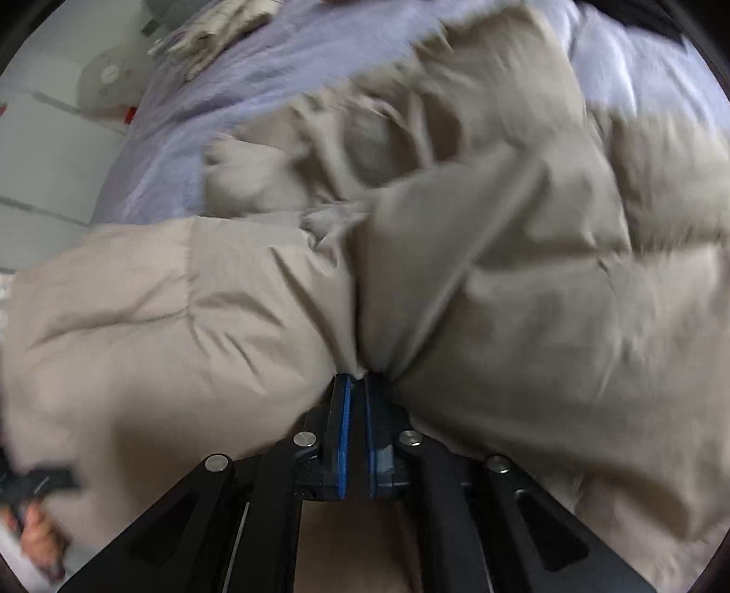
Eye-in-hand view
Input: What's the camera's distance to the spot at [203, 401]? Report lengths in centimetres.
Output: The spot at [203, 401] lies at roughly 8.5 cm from the camera.
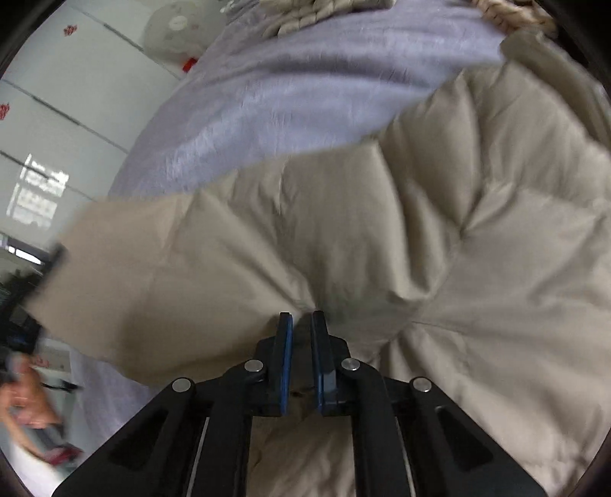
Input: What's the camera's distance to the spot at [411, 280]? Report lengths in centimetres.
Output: The spot at [411, 280] lies at roughly 10.5 cm from the camera.
